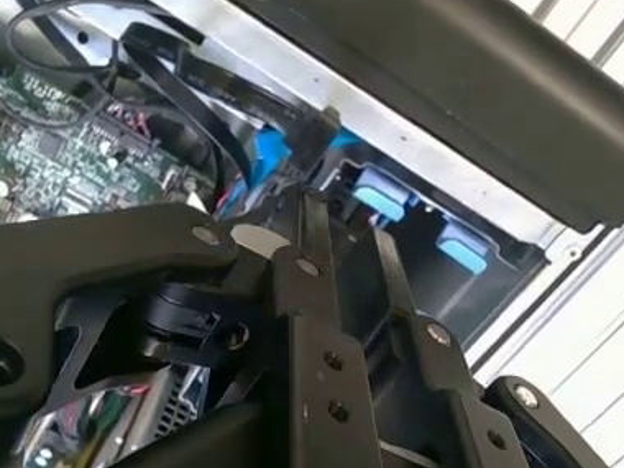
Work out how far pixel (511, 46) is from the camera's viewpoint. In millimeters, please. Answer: 168
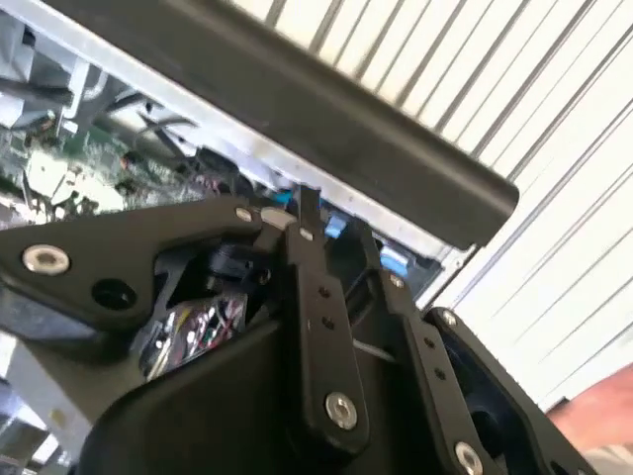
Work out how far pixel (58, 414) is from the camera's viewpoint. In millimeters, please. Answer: 63
